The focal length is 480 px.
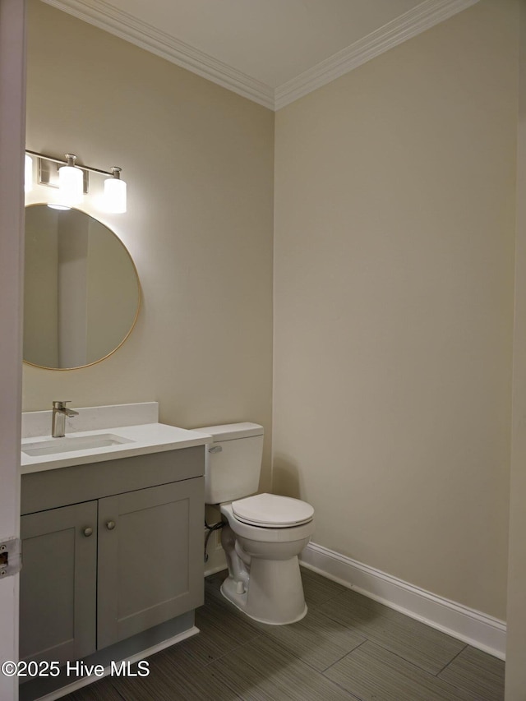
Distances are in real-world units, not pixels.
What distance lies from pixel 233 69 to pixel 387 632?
2982 mm

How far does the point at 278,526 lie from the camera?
2156 millimetres

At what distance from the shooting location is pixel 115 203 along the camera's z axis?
2.22 metres

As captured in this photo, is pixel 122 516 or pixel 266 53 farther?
pixel 266 53

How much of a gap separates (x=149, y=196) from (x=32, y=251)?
0.66m

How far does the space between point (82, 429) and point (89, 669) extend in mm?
932

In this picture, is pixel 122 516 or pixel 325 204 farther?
pixel 325 204

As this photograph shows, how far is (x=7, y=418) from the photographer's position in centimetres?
82

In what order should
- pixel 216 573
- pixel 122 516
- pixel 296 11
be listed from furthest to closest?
pixel 216 573 → pixel 296 11 → pixel 122 516

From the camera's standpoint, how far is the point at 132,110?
2.37 metres

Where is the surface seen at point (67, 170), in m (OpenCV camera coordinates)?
(-0.84, -0.78, 2.08)

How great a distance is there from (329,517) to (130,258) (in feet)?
5.80

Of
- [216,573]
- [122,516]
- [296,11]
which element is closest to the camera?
[122,516]

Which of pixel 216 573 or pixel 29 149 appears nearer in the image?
pixel 29 149

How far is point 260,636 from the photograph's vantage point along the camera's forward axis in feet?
6.93

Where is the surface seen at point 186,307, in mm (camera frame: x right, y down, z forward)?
(-414, -230, 2590)

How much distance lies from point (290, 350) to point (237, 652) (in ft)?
5.23

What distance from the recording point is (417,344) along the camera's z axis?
7.52 ft

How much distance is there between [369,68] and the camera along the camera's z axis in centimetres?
249

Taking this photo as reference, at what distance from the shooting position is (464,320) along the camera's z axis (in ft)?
6.93

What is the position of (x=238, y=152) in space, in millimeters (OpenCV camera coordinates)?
(-143, -1166, 2826)

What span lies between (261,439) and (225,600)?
82cm

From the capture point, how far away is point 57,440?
6.59 ft
